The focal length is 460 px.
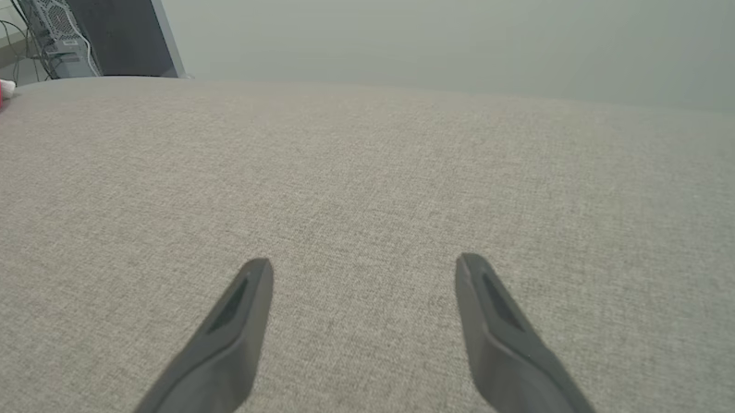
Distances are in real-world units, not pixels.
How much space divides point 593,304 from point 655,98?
51.6 cm

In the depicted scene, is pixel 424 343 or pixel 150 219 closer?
pixel 424 343

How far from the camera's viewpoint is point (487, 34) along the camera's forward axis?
606 millimetres

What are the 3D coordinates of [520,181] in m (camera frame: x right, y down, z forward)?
(0.075, -0.012, 0.225)

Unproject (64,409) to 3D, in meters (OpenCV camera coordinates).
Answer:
(-0.102, 0.068, 0.145)

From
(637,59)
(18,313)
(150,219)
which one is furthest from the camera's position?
(637,59)

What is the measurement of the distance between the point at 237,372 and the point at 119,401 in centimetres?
9.5

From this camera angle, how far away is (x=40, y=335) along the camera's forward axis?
0.173 m

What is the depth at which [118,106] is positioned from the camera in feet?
1.287

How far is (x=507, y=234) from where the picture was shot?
19.2cm

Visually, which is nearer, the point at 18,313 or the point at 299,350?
the point at 299,350

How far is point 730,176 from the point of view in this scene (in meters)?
0.217

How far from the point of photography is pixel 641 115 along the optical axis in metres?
0.287

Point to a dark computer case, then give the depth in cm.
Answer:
(99,8), 123.0 cm

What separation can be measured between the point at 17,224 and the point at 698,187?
346 mm

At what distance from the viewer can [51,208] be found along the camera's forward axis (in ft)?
0.823

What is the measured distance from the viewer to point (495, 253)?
0.598ft

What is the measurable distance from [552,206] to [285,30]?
0.630 m
